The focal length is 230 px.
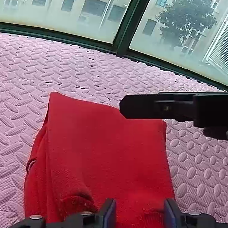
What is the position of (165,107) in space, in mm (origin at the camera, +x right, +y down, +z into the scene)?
(36, -5, 158)

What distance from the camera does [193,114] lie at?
0.422 feet

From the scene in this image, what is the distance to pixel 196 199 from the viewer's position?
28.8 centimetres

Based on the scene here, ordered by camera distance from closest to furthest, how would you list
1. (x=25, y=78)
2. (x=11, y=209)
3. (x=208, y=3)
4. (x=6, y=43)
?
1. (x=11, y=209)
2. (x=25, y=78)
3. (x=6, y=43)
4. (x=208, y=3)

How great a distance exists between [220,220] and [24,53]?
0.532 m

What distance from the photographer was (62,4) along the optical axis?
0.678 m

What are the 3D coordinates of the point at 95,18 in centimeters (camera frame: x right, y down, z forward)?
(-6.9, -32.6, 72.2)

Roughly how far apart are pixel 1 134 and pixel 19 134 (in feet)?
0.080

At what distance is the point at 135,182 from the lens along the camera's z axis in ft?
0.555

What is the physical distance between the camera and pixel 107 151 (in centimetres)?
19.1

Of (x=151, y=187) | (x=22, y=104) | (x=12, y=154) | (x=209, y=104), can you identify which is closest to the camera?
(x=209, y=104)

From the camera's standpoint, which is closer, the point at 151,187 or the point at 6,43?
the point at 151,187

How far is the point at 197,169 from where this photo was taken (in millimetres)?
353

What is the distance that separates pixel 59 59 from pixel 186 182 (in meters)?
0.412

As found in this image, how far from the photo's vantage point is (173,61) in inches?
33.77

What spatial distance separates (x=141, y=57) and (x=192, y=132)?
0.419 m

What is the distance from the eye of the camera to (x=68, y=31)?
73.5cm

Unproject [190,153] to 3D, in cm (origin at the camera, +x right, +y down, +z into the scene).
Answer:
(13.7, 6.9, 38.7)

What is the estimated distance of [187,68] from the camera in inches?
34.79

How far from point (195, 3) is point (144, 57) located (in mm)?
281

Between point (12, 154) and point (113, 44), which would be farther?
point (113, 44)

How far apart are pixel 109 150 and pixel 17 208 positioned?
0.110 meters

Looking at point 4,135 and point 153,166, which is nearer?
point 153,166
